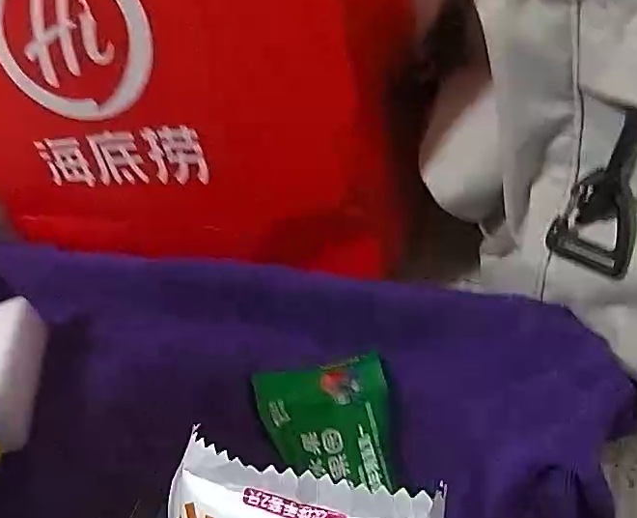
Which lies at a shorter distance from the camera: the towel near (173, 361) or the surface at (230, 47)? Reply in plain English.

Weighing the towel near (173, 361) against the surface at (230, 47) for camera distance, the nearer is the surface at (230, 47).

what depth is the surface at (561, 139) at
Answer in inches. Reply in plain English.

The depth of the surface at (561, 139) is 8.1 inches.

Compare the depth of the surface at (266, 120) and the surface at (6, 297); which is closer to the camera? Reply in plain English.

Weighing the surface at (266, 120) against the surface at (6, 297) for camera distance, the nearer is the surface at (266, 120).

